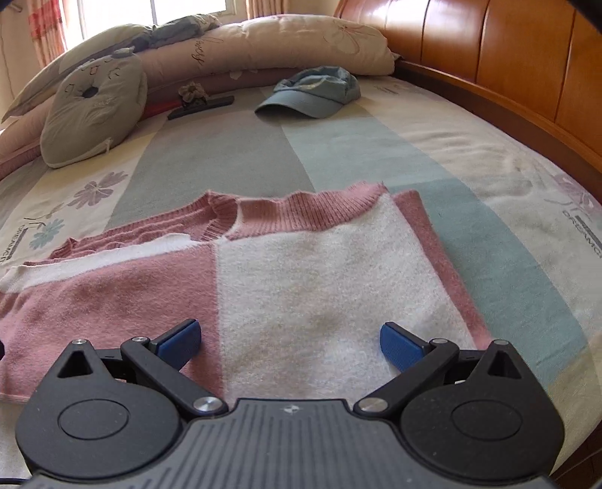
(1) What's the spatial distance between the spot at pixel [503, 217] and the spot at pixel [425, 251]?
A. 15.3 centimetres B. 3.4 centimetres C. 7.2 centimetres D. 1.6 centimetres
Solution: A
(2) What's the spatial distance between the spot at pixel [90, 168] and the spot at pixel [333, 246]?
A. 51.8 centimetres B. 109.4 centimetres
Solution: A
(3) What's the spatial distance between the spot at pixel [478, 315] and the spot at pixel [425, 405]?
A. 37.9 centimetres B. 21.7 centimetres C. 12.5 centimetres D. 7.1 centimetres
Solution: C
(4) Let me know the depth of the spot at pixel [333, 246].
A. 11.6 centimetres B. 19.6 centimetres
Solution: B
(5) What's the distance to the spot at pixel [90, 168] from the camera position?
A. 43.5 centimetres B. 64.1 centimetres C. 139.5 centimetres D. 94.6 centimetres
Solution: A
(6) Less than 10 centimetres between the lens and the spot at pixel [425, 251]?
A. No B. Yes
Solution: A
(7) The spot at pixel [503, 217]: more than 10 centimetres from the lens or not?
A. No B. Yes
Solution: B
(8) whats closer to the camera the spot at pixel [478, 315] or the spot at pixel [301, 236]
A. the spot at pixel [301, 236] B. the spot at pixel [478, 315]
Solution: B
